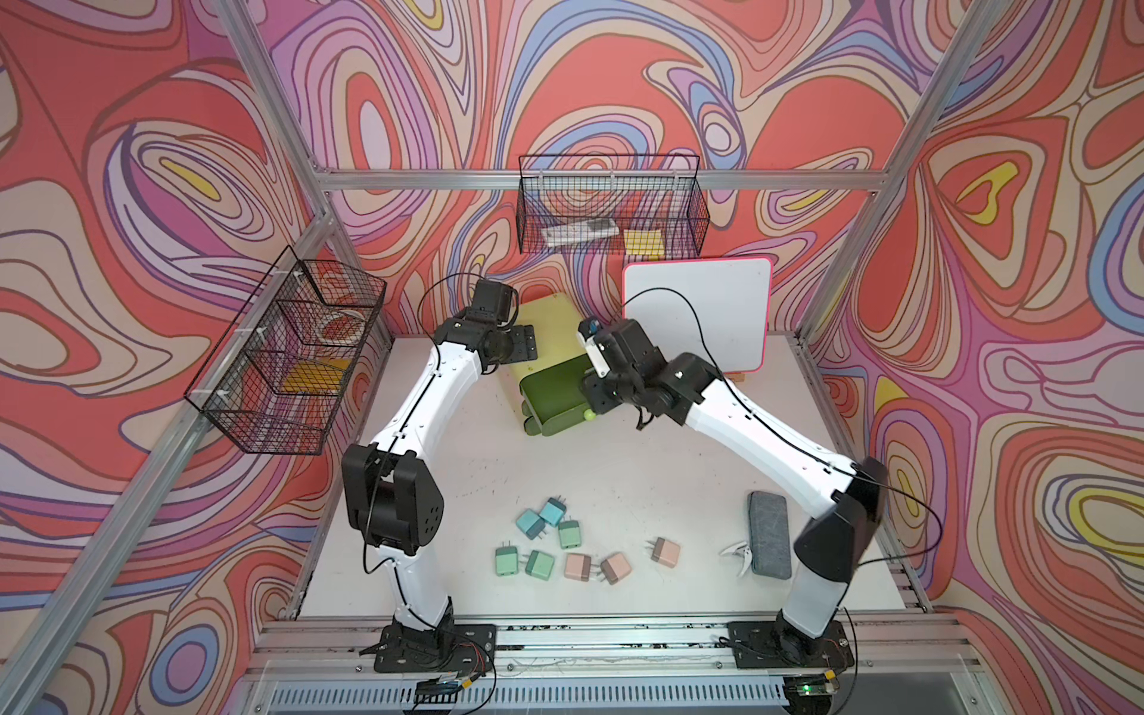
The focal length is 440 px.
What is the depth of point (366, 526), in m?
0.508
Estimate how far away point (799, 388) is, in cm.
112.0
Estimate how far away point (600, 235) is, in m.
0.918
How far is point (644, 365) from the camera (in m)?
0.581
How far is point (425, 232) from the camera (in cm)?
102.4
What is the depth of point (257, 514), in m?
0.772
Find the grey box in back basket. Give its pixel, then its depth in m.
(583, 231), 0.908 m
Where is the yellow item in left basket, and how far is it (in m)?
(320, 376), 0.729 m
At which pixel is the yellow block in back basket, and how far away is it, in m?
(650, 245), 0.839 m
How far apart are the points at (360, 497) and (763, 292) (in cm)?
90.8
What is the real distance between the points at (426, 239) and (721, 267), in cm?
69.2
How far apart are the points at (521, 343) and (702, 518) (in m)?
0.508
